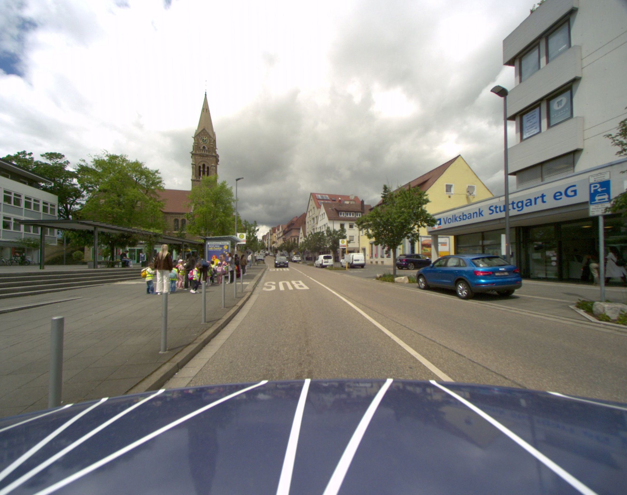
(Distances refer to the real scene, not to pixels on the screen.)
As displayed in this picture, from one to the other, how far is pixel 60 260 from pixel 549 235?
191ft

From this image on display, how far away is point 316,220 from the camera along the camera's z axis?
199ft

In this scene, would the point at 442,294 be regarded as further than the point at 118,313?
Yes

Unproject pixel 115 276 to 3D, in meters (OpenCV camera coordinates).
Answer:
(-10.45, 1.54, 12.54)

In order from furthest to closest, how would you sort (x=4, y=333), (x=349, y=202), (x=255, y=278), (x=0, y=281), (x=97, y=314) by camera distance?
(x=349, y=202)
(x=255, y=278)
(x=0, y=281)
(x=97, y=314)
(x=4, y=333)

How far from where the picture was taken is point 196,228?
45.5 metres

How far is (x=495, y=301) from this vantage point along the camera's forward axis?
8.75 meters

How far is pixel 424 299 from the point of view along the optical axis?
9.77 m

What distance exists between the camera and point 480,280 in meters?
8.20

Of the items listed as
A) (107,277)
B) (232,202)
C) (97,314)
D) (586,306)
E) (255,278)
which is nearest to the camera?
(97,314)

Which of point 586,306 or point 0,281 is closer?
point 586,306

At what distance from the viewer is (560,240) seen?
12927 millimetres

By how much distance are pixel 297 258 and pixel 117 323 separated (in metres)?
49.5

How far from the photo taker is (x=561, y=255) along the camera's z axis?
1486 centimetres

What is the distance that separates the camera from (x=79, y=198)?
49.6 metres

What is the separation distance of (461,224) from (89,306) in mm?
18613

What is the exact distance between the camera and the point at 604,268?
995cm

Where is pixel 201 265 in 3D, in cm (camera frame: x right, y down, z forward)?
(-510, 83, 1088)

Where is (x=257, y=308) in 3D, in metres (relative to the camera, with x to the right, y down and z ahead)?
(-1.86, 2.05, 8.00)

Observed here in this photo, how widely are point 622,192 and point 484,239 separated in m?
8.07

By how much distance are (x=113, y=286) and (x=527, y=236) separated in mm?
22346

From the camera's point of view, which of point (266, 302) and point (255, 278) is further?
point (255, 278)

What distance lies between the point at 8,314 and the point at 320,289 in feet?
32.9
